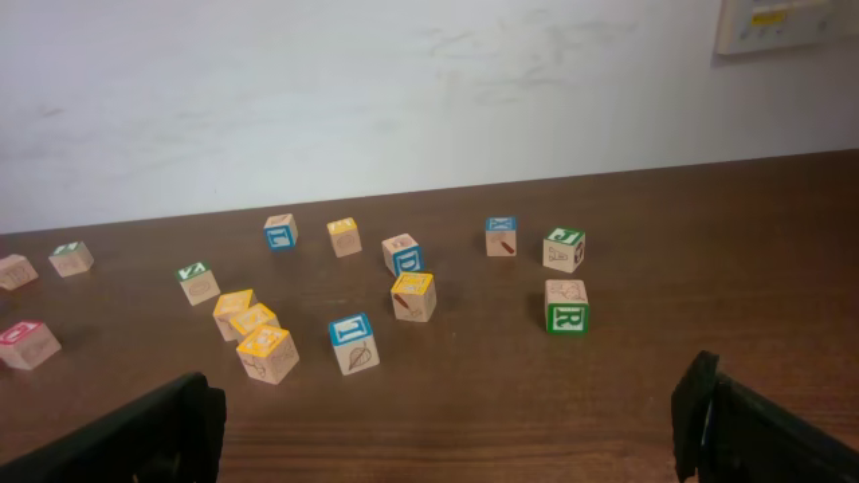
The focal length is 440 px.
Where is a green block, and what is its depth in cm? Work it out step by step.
Position in the image: (568, 314)
Edge pixels: (546, 318), (587, 318)
Apparent size = 587 − 546 = 41 px
True size ≈ 3.0 cm
Depth = focal length × true size / apparent size = 440 × 3.0 / 41 = 32.2 cm
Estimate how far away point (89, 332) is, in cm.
42.8
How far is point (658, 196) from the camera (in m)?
0.531
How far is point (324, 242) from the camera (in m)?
0.531
